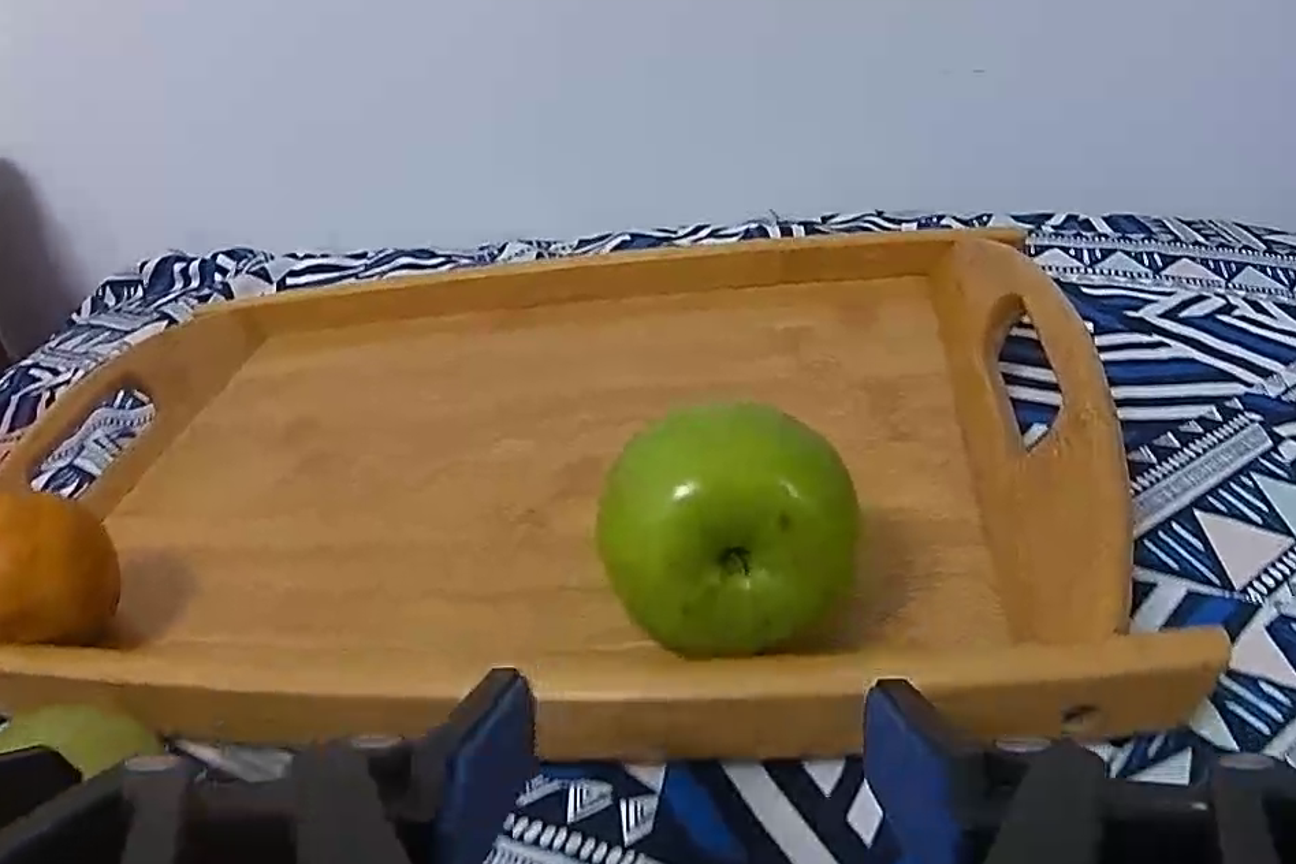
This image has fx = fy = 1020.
1. Edge to edge, how wide is the green apple? Use cm. Reply in plain English.
I'd estimate 5.5 cm.
2. How far from the camera would you say the orange is? Use cm. Reply in plain English.
I'd say 22.8 cm.
